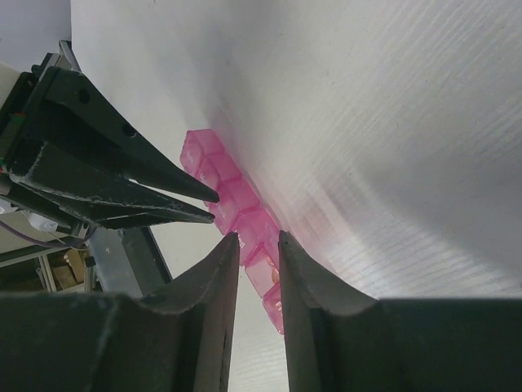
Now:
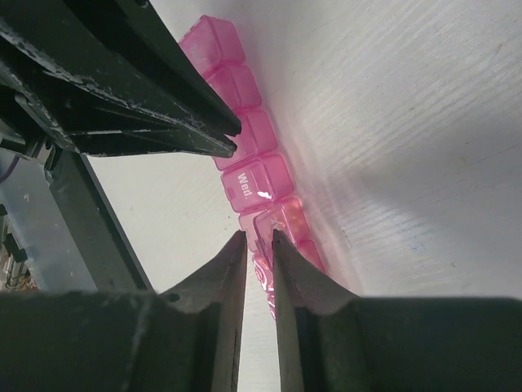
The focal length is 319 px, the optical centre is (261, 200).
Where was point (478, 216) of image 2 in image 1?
[413, 261]
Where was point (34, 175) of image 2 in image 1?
[112, 232]
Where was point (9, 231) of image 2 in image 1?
[97, 279]
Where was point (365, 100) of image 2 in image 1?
[317, 167]
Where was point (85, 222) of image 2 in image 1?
[146, 271]
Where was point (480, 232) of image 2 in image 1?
[418, 275]
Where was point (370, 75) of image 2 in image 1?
[317, 147]
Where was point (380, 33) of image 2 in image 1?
[318, 116]
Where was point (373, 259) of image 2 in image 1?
hidden
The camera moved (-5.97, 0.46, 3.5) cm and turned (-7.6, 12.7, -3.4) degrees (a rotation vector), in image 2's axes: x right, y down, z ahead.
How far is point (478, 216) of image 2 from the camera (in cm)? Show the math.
Match in image 1: (413, 261)
Lens distortion: small
Corrected for the turn = (413, 261) rotated by (7.6, -12.7, 3.4) degrees = (329, 221)
Disparity in x = 329 - 478 = -149 px
Pixels from centre = 329 - 261 = 68 px
Depth = (focal length * move right - pixels from centre * move ahead) / disparity = (319 * (-5.97) - 68 * 3.5) / (-149) = (-1904.43 - 238) / (-149) = -2142.43 / (-149) = 14.4 cm
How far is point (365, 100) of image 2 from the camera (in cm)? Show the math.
Match in image 1: (317, 167)
Lens distortion: small
Corrected for the turn = (317, 167) rotated by (7.6, -12.7, 3.4) degrees = (249, 125)
Disparity in x = 249 - 365 = -116 px
Pixels from centre = 249 - 261 = -12 px
Depth = (focal length * move right - pixels from centre * move ahead) / disparity = (319 * (-5.97) - (-12) * 3.5) / (-116) = (-1904.43 - (-42)) / (-116) = -1862.43 / (-116) = 16.1 cm
